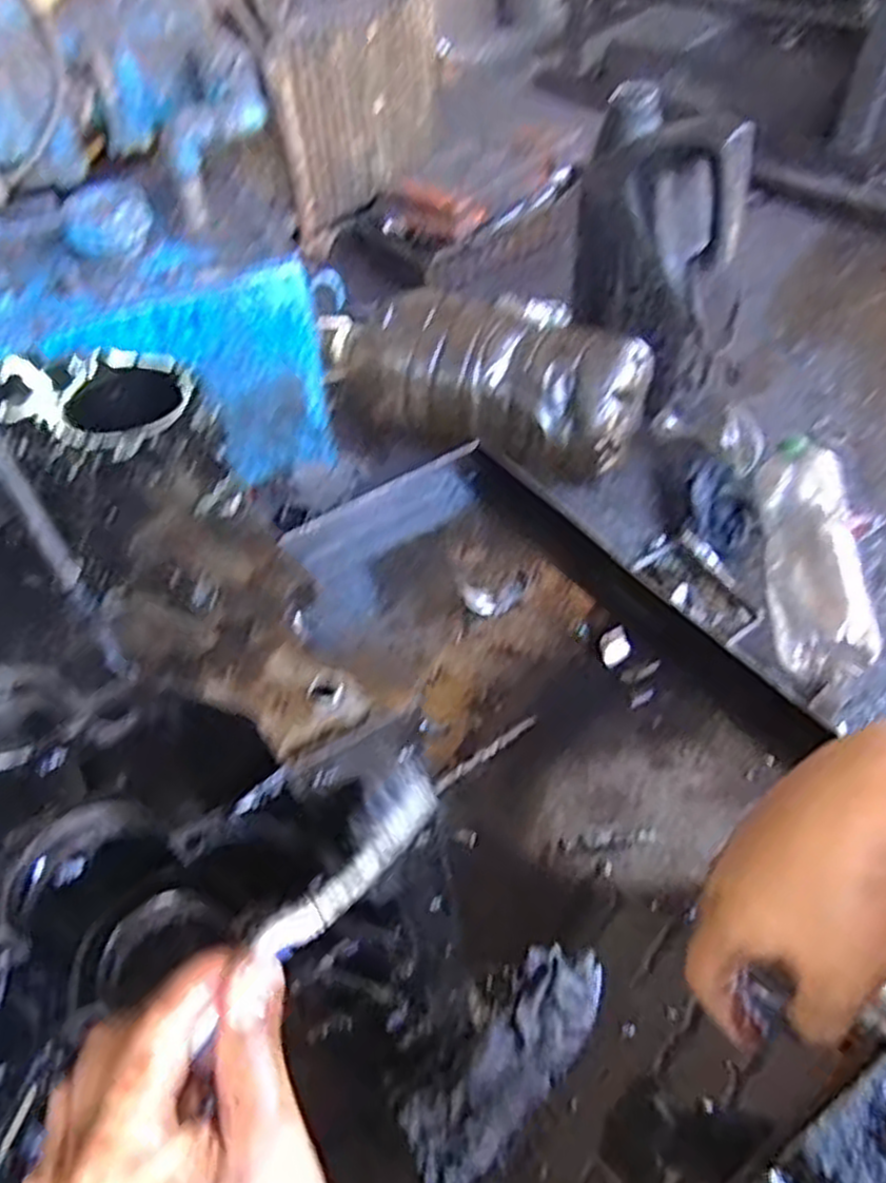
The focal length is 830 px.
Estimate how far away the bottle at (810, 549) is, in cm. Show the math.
Endpoints: (782, 443), (837, 685)
True span ≈ 25.7 cm
Span in pixels = sqrt((837 - 782)^2 + (685 - 443)^2) = 248 px
Depth = focal length * true span / span in pixels = 830 * 25.7 / 248 = 86.0 cm
